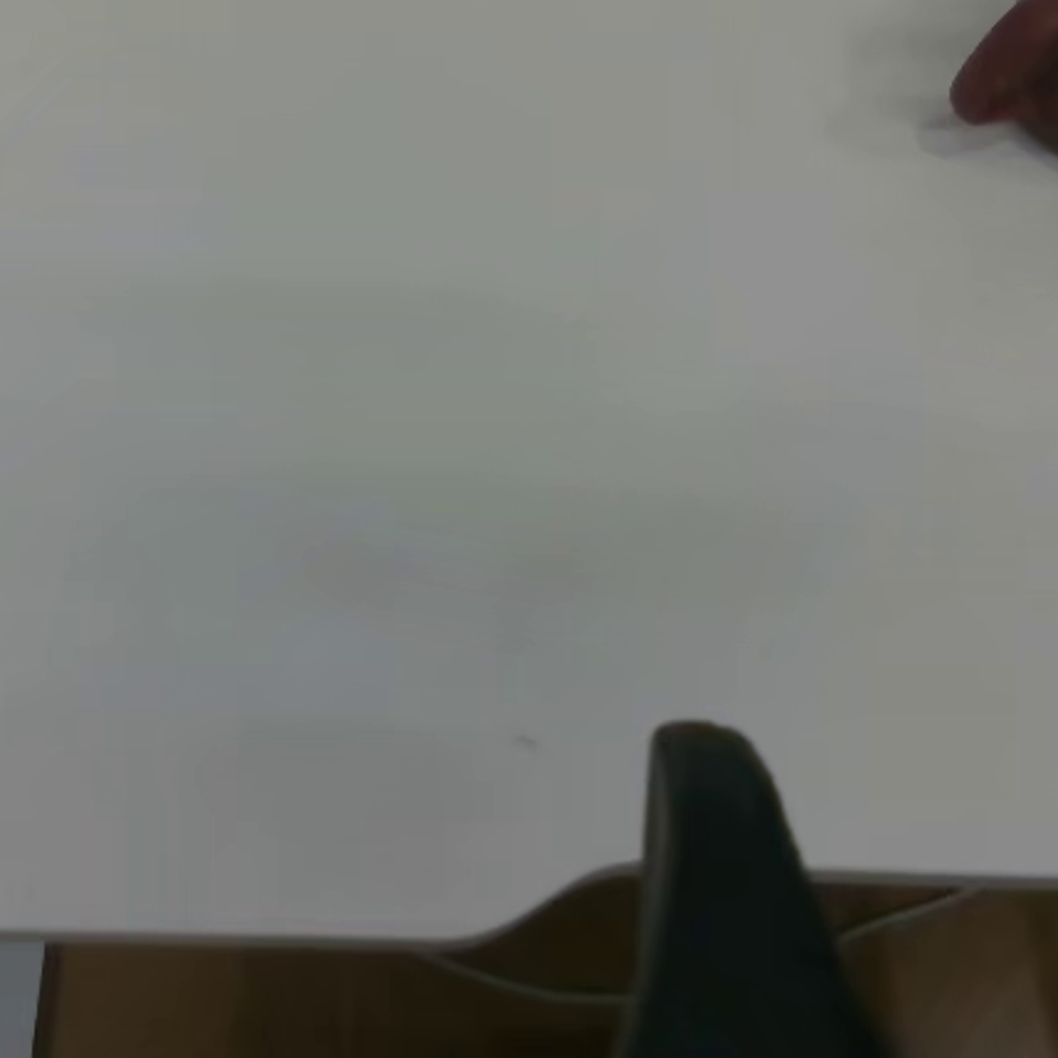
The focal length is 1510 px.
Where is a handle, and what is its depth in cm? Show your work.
Location: (1044, 28)
Edge pixels: (992, 27), (1048, 71)
Size in the image = sqrt((1048 - 992)^2 + (71 - 27)^2) = 71 px
True size: about 2.6 cm
Depth = focal length * true size / size in the image = 1510 * 2.6 / 71 = 55.3 cm
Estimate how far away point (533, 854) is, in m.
0.47
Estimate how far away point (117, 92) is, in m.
0.58
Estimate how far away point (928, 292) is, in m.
0.57
